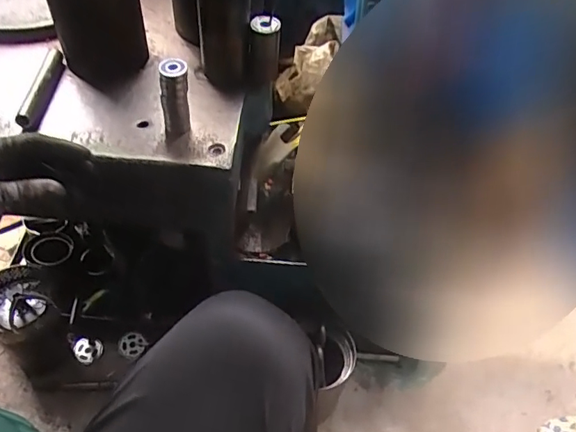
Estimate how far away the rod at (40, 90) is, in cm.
68.2
